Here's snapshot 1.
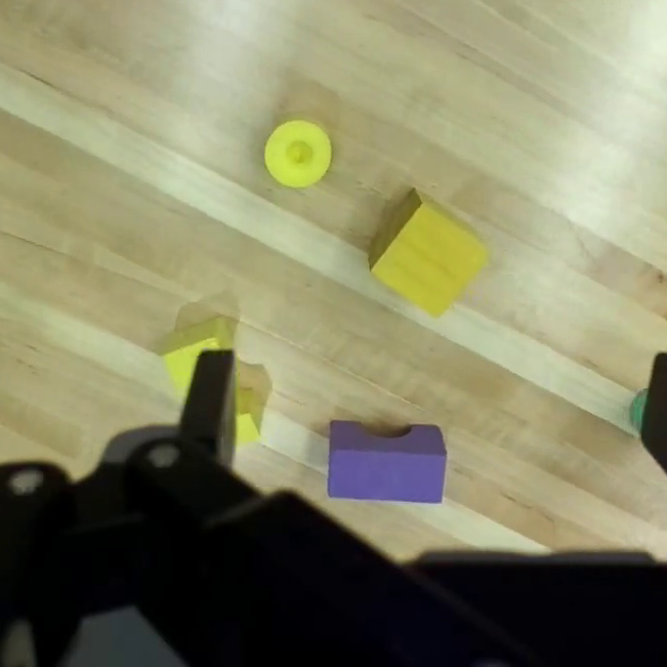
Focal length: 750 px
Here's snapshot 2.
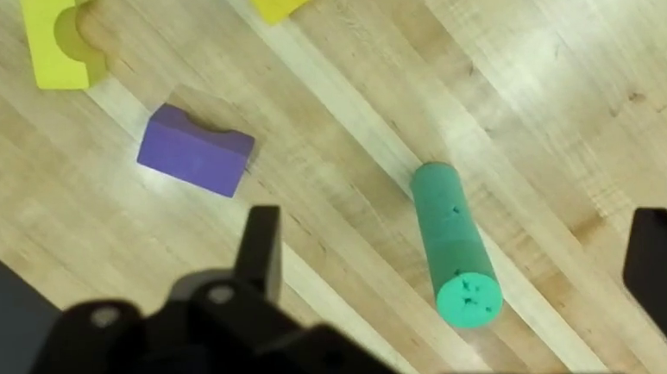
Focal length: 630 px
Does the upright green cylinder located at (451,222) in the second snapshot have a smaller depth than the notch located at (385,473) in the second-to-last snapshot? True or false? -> true
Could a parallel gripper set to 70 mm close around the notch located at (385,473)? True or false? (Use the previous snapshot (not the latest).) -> true
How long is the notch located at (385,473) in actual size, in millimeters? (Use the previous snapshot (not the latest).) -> 76
